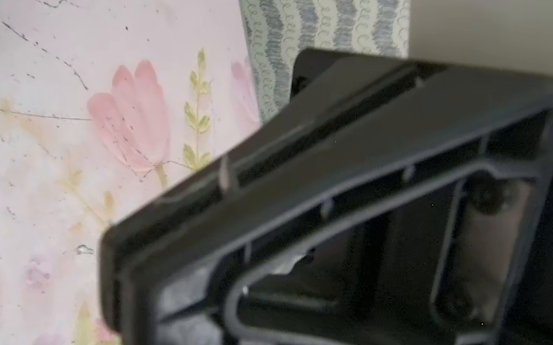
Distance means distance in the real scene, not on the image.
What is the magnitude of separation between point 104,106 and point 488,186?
14.64 inches

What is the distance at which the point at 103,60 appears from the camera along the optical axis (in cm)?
39.8

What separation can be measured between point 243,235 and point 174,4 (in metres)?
0.480

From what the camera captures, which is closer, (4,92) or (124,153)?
(4,92)

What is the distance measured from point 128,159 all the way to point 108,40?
0.333ft

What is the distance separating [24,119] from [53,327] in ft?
0.504

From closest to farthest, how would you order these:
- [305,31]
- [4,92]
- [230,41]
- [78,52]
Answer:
[4,92]
[78,52]
[230,41]
[305,31]

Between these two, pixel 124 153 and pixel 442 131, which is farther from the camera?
pixel 124 153

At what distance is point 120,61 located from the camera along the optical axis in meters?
0.417

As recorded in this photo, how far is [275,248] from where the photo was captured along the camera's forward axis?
0.067 metres

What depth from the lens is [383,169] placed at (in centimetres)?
7.2

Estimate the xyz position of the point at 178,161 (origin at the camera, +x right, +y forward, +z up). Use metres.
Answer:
(-0.111, 0.491, 0.011)

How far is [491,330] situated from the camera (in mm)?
90

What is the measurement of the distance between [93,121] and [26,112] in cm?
6.4

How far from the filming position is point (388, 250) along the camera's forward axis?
9.7cm

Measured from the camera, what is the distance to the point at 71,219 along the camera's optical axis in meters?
0.362

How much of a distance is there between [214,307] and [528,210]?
60 millimetres

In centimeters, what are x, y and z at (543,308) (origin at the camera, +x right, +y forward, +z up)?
(5.5, 9.6, -2.7)

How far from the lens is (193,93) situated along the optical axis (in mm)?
520

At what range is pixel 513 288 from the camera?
9.1 centimetres

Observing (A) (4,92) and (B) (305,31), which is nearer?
(A) (4,92)

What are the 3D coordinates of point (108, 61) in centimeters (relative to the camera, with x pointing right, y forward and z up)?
(-15.4, 40.4, 9.3)

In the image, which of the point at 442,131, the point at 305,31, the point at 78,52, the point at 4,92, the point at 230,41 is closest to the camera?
the point at 442,131
